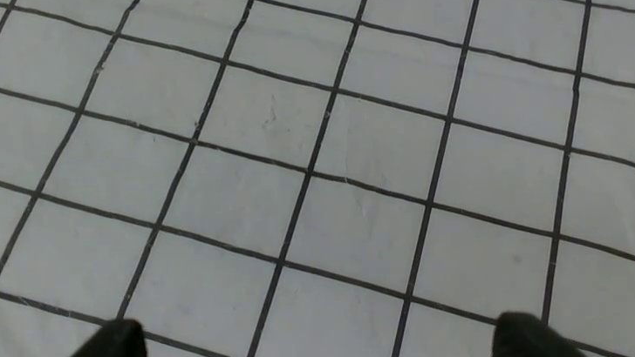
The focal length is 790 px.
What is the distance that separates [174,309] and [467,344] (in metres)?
0.105

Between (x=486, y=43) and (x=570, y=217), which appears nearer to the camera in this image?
(x=570, y=217)

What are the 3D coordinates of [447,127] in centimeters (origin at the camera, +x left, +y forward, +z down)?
(-5.3, 32.5, -2.1)

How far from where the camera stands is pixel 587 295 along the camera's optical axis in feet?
0.961

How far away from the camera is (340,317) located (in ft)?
0.933

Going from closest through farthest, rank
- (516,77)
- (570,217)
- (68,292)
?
(68,292) < (570,217) < (516,77)

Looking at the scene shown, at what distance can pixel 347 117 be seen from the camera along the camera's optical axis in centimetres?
32.5

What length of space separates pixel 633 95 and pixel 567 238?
0.077 meters

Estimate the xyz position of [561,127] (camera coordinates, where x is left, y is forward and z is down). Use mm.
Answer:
(-100, 327, -21)

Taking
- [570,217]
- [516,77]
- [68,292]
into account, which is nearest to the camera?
[68,292]

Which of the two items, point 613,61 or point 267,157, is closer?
point 267,157

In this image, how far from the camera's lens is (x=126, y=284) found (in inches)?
11.28

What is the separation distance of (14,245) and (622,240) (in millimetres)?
228

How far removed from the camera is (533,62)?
342mm

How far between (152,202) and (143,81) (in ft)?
0.187

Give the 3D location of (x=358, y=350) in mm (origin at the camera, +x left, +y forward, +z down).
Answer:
(-14, 279, 61)

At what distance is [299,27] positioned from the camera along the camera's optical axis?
0.346 meters

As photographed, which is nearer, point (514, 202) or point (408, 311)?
point (408, 311)

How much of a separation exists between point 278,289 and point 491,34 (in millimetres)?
151

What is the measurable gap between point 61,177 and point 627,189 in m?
0.221

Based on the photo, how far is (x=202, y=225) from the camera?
29.9 centimetres

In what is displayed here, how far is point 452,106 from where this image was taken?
33.0 cm

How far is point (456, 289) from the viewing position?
29.2cm
